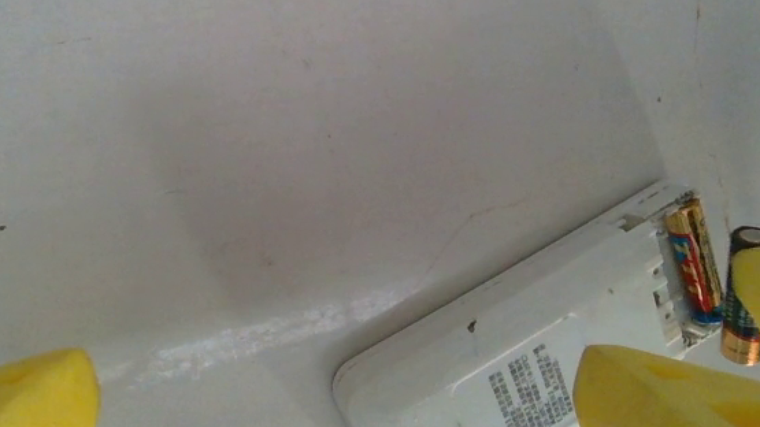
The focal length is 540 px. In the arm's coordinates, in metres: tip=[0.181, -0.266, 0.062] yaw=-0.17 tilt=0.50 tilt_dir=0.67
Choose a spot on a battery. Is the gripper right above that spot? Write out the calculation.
Battery: at (686, 226)
Where the gripper would land: (272, 298)
Offset right in the picture ≈ 0.125 m
Offset up in the picture ≈ 0.011 m
Picture right, in the arm's axes = (cos(yaw), sin(yaw)) = (cos(-0.17), sin(-0.17)) = (0.986, -0.169)
Picture up, in the arm's axes = (-sin(yaw), cos(yaw)) = (0.169, 0.986)
Move = offset right · picture right + offset up · picture up = 0.125 · (0.986, -0.169) + 0.011 · (0.169, 0.986) = (0.125, -0.010) m
New position = tip + move = (0.181, -0.266) + (0.125, -0.010) = (0.306, -0.276) m
Length of the move = √(0.125² + (-0.010)²) = 0.125 m
Lined up (within 0.02 m)? 0.125 ≥ 0.02, so no
